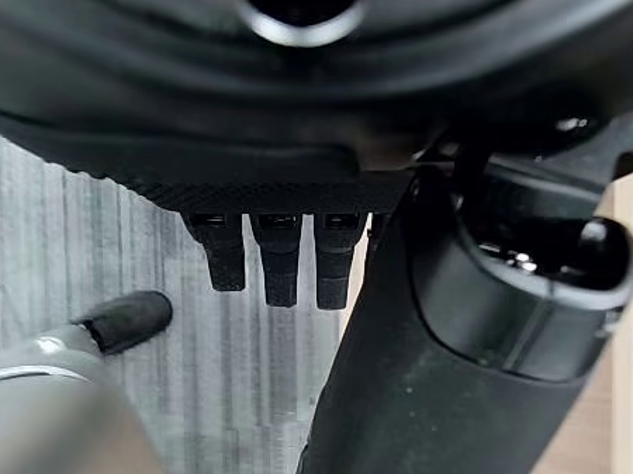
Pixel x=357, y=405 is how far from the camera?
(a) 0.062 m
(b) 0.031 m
(a)
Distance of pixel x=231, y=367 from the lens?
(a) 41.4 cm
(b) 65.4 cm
(b)
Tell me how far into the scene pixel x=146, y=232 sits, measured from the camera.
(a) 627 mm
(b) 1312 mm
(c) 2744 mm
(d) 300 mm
(a)
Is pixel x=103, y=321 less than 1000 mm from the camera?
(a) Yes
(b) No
(a)
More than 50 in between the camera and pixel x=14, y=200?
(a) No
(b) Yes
(a)
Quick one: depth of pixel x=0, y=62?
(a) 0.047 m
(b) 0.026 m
(a)
